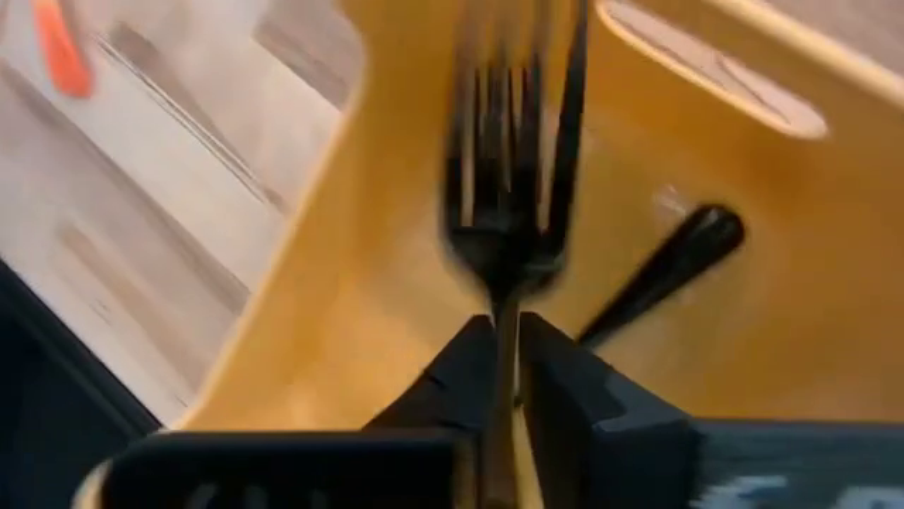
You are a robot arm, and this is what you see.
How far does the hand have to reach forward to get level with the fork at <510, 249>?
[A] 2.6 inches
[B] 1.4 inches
[B]
